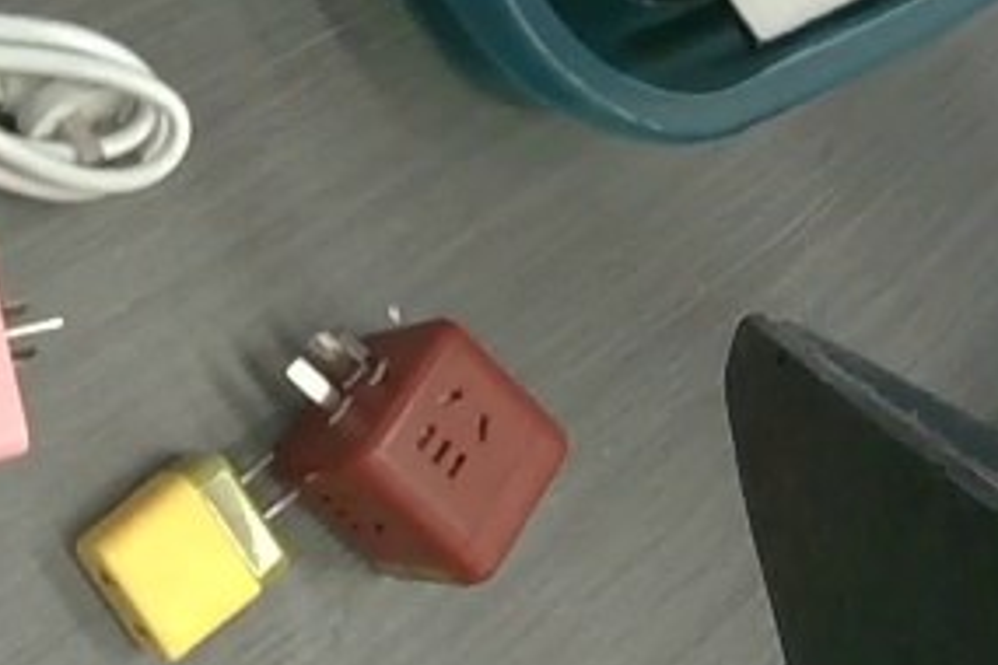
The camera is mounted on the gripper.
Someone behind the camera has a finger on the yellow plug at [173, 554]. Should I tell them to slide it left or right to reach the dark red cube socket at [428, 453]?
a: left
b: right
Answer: b
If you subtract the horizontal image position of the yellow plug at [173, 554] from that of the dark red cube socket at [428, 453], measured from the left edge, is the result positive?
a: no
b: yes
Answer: b
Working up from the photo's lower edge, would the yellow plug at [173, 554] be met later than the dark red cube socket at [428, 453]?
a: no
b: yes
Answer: a
